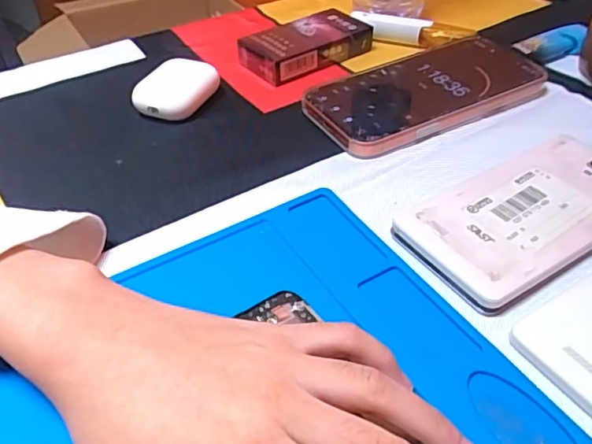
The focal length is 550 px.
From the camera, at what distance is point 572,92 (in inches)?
15.68

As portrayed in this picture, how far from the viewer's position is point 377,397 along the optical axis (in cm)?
19.2

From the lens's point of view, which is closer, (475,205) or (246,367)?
(246,367)

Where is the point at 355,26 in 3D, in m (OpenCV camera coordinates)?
(0.048, -0.158, 0.448)

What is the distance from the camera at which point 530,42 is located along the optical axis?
1.404 feet

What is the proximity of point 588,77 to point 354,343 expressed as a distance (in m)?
0.322

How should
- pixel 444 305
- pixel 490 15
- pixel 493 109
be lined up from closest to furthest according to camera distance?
pixel 444 305 < pixel 493 109 < pixel 490 15

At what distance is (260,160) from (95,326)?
168 mm

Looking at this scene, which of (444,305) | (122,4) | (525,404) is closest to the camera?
(525,404)

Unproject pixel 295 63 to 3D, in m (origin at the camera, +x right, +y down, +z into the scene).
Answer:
(0.000, -0.118, 0.412)

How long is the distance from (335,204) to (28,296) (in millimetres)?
163

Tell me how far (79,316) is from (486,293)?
0.173m

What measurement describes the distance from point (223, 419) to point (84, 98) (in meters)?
0.312

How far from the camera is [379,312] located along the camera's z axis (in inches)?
10.19

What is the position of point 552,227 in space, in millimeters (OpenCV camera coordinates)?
(130, 3, 281)

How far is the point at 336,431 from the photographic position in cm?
17.9

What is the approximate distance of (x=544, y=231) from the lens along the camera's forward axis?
27.9cm

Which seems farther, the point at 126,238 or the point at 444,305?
the point at 126,238

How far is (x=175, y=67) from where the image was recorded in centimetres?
39.9

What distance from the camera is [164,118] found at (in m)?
0.378

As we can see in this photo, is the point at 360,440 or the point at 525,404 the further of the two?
the point at 525,404

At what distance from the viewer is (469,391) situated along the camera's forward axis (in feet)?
0.743

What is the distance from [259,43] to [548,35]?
23.0 centimetres
